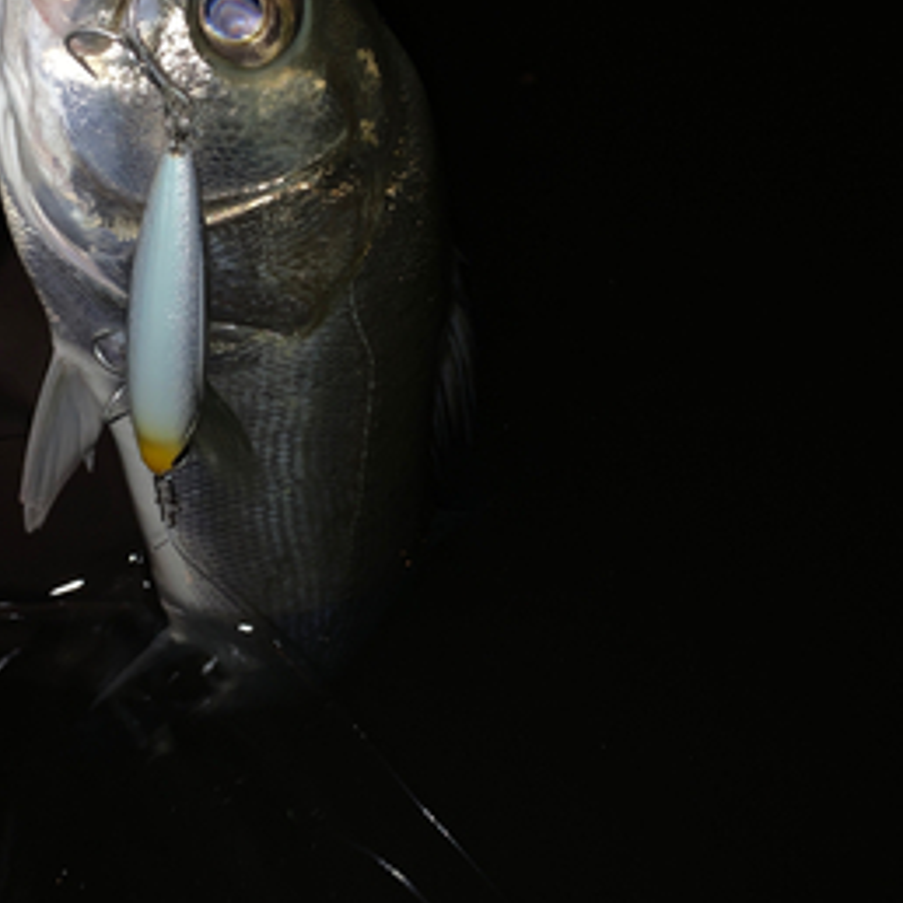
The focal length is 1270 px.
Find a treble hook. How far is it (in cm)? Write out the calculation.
Location: (141, 64)
Edges: (75, 29), (190, 124)
Size in pixels = sqrt((190 - 75)^2 + (124 - 29)^2) = 149 px
Real size: about 4.0 cm
Distance from the camera = focal length * real size / size in pixels = 1270 * 4.0 / 149 = 34.1 cm
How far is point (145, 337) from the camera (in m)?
0.295
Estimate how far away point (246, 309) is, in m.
0.397
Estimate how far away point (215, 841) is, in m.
0.443
